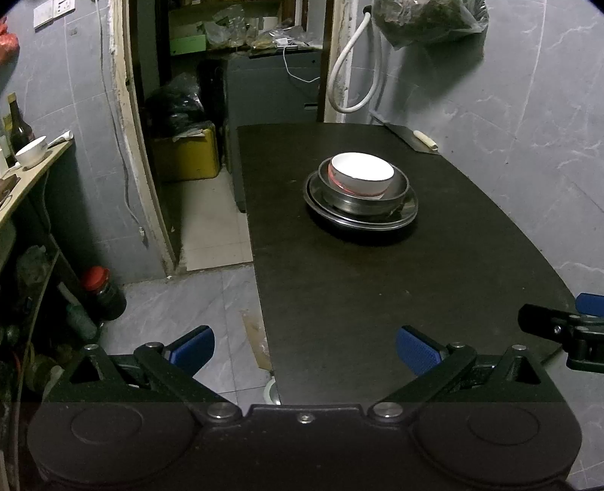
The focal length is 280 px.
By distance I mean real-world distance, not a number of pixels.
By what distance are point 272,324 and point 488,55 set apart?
0.64 m

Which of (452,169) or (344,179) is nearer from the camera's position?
(344,179)

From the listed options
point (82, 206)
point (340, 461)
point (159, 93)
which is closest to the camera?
point (340, 461)

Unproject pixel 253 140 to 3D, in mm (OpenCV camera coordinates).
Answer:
(-108, -235, 596)

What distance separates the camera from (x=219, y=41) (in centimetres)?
154.4

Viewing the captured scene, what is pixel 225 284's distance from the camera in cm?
125.2

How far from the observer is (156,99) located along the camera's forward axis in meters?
1.50

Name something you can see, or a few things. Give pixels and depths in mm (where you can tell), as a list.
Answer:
- steel plate (407, 215): 362 mm
- shelf (21, 188)
- black table (378, 302): 291 mm
- steel bowl (397, 192): 359 mm
- white bowl (362, 174): 343 mm

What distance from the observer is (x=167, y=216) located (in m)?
1.18

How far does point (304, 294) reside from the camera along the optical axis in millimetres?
295

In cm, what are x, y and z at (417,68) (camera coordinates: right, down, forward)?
(31.9, -50.0, 63.0)

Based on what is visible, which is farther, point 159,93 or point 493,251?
point 159,93

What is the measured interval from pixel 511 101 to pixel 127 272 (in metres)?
1.52

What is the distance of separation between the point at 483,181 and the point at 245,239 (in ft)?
3.90

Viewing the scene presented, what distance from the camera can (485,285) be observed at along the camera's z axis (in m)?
0.31

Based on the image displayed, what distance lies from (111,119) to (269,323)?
917 mm

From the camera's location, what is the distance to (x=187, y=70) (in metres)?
1.66

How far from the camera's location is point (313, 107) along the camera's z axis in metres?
1.27
